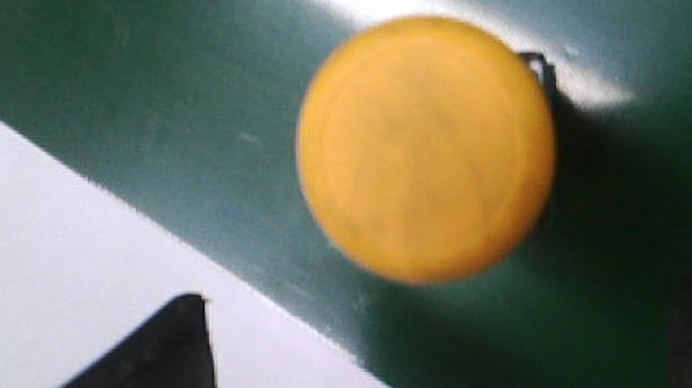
[INFO] planar TCP move to the yellow button: 0.00 metres left / 0.03 metres up.
